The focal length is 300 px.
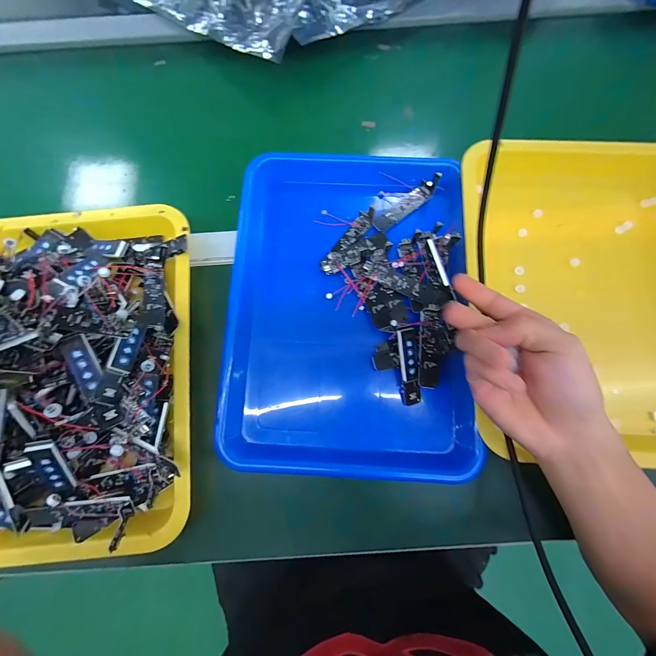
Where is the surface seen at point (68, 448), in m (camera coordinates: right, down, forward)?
(-0.207, 0.096, 0.239)

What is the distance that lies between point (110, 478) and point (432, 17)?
0.64 m

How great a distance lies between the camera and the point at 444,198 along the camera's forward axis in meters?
0.33

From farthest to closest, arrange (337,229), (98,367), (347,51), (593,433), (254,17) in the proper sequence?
(347,51)
(254,17)
(337,229)
(98,367)
(593,433)

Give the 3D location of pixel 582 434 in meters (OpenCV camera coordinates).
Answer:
(0.170, 0.071, 0.200)

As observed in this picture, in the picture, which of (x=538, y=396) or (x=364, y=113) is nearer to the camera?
(x=538, y=396)

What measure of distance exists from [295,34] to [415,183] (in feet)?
0.77

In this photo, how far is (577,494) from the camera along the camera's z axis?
0.22m

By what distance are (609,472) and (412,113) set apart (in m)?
0.48

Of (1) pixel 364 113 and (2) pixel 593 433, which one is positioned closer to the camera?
(2) pixel 593 433

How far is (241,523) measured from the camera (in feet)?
1.01

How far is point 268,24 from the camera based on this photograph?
36.2cm

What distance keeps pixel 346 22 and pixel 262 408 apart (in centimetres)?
49.6

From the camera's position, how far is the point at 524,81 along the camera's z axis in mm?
528

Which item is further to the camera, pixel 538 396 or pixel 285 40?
pixel 285 40

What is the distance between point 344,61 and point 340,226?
0.29 metres

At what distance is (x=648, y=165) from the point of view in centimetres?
32.5

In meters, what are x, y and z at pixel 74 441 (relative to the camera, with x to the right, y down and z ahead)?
(-0.206, 0.092, 0.243)

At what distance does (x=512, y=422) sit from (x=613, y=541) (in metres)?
0.12

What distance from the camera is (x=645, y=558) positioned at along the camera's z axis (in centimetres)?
21.5

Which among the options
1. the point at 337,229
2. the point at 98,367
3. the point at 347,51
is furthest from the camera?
the point at 347,51

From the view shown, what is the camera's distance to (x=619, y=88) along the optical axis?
0.62 m

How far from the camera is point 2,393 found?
205mm
